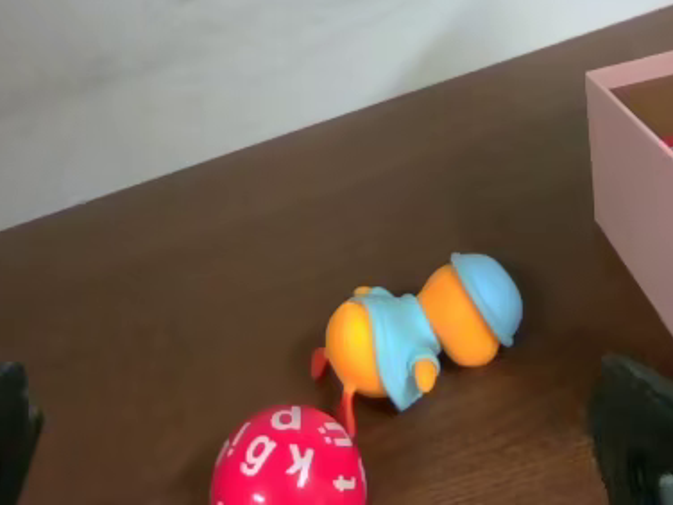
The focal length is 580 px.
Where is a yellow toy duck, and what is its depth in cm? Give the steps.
Pixel: (389, 332)
Edge pixels: (336, 373), (509, 277)
Apparent size = sqrt((509 - 336)^2 + (373 - 277)^2) = 198 px
Real size: about 10.0 cm
Depth = focal length * real size / apparent size = 580 * 10.0 / 198 = 29.3 cm
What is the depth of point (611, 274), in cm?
32.6
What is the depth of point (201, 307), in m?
0.414
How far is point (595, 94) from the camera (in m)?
0.307
